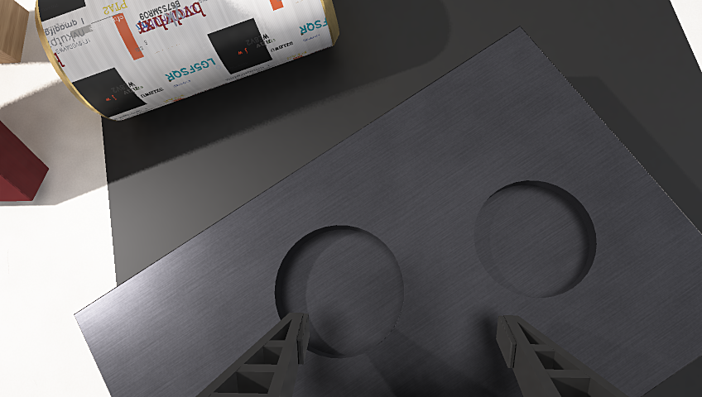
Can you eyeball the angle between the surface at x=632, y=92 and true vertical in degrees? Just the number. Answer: 90
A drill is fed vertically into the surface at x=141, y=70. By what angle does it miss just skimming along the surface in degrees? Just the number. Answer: 29
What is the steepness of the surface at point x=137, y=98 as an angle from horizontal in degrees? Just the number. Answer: 85
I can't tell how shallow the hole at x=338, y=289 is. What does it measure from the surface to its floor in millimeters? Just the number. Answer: 10
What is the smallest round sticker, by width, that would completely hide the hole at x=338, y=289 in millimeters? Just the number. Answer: 49
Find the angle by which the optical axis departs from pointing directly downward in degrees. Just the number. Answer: 14
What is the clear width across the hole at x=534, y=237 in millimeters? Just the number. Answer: 44
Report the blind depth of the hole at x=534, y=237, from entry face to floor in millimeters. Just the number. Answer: 7
